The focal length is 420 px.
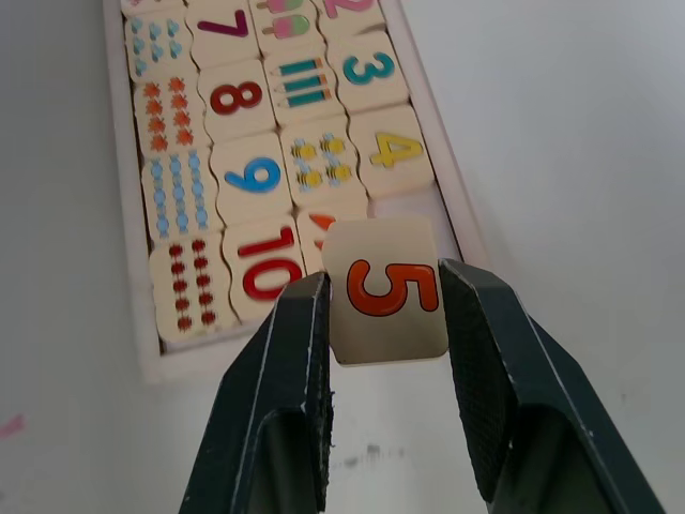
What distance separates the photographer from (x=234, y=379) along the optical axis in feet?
0.22

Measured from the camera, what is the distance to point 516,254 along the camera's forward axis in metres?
0.15

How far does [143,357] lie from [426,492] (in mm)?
109

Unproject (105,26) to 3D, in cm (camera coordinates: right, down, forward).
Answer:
(-10.6, -10.4, 18.7)

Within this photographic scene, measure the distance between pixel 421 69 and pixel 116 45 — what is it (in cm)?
13.5

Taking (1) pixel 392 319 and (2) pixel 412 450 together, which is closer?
(1) pixel 392 319

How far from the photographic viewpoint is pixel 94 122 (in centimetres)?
17.6

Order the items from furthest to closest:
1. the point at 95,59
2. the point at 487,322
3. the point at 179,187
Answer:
the point at 95,59
the point at 179,187
the point at 487,322

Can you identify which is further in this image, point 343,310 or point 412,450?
point 412,450

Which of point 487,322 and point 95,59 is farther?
point 95,59

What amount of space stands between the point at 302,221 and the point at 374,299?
0.212 feet

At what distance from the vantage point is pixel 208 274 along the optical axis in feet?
0.50

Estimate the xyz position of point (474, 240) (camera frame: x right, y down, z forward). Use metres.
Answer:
(0.051, -0.005, 0.156)

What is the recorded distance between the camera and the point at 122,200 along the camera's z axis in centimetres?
16.5

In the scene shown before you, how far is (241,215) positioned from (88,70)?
0.338ft

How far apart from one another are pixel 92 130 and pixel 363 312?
0.489 feet

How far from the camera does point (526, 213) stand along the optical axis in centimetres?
15.8

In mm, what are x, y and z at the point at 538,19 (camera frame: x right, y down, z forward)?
(88, -103, 180)

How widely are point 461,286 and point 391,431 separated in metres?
0.08

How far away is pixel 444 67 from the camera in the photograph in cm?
17.5

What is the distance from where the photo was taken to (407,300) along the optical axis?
3.94 inches

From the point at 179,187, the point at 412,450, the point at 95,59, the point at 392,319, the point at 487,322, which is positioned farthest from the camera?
the point at 95,59

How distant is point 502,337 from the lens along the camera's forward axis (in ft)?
0.22
